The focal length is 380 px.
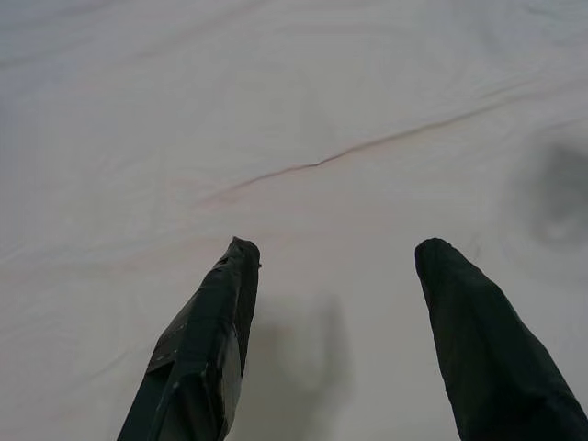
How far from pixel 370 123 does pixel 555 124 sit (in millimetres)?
161

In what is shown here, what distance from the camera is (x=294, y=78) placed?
15.97 inches

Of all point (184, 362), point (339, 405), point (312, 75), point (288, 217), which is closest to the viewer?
point (184, 362)

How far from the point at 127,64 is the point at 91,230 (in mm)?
223

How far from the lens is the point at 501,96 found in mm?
351

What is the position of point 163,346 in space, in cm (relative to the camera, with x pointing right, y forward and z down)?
(-2.4, 6.8, 2.3)

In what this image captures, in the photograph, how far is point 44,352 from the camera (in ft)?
1.068

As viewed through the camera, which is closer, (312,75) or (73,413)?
(73,413)

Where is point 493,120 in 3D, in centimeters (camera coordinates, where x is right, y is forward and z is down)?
(18.0, 34.3, -9.2)

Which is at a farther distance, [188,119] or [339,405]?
[188,119]

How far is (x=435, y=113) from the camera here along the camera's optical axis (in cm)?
35.7

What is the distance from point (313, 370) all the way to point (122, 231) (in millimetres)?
223

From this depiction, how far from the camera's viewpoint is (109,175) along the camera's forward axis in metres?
0.394

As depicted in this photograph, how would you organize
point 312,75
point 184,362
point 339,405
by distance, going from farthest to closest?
1. point 312,75
2. point 339,405
3. point 184,362

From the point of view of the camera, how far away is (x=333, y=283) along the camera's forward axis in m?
0.309

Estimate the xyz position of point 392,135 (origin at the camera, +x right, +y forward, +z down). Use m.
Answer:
(0.090, 0.356, -0.081)

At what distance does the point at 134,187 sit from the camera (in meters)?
0.382

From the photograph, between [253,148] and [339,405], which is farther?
[253,148]

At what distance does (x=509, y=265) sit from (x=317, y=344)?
0.528 ft

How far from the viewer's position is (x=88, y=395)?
30.4 centimetres

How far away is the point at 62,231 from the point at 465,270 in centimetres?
39.9

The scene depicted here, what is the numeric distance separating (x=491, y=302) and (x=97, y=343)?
0.336 m

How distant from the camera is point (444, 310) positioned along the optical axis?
0.284ft
